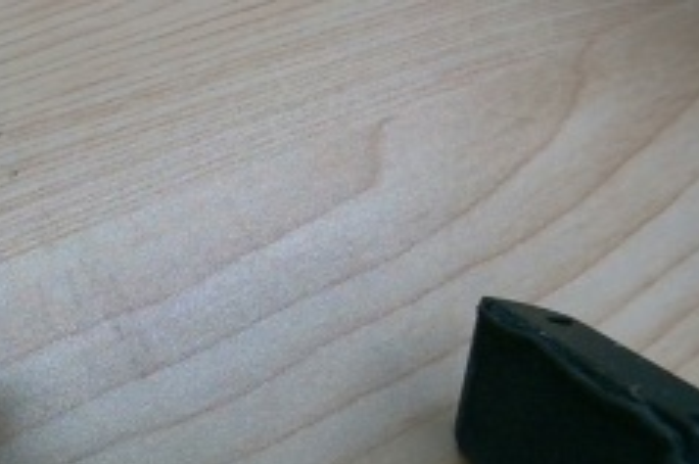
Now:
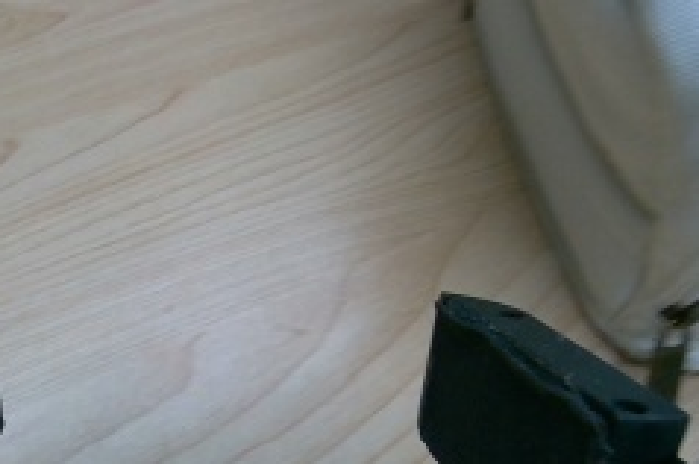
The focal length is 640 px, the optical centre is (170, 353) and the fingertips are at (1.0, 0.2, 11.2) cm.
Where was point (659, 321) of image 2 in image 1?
out of view
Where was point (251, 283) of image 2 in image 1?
[450, 57]
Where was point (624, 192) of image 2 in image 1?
out of view
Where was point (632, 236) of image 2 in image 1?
out of view
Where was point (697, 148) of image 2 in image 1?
out of view
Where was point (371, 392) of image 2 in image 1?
[637, 195]
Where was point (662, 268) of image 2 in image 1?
out of view
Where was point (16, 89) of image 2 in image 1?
out of view
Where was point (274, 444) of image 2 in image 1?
[507, 259]
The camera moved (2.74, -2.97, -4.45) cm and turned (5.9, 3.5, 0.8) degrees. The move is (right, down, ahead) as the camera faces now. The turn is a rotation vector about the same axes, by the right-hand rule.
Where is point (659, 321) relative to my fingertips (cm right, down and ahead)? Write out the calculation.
In image 1: out of view, so can't triangulate
Estimated depth ≈ 16.8 cm
Right of the camera ≈ 13.0 cm
Down from the camera ≈ -0.8 cm
From the fingertips = (right, down, depth) - fingertips = (13.0, -0.8, 16.8) - (1.0, 0.2, 11.2) = (12.0, -1.0, 5.6) cm
Between the fingers? no
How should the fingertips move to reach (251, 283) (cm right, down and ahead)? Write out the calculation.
In image 1: (450, 57)
Lens distortion: small
Corrected for the turn = (450, 57) rotated by (-5.9, -3.5, -0.8) degrees = (391, 136)
Disparity in y = 136 - 283 = -147 px
Pixels from centre = 136 - 353 = -217 px
Depth = (focal length * move down - pixels from centre * move ahead) / disparity = (640 * (-2.97) - (-217) * (-4.45)) / (-147) = (-1900.8 - 965.65) / (-147) = -2866.45 / (-147) = 19.5 cm
Right of the camera = (x - centre x) * depth / focal length = (251 - 170) * 19.5 / 640 = 2.5 cm
Down from the camera = (y - centre y) * depth / focal length = (283 - 353) * 19.5 / 640 = -2.1 cm
From the fingertips = (right, down, depth) - fingertips = (2.5, -2.1, 19.5) - (1.0, 0.2, 11.2) = (1.5, -2.3, 8.3) cm
Between the fingers? no
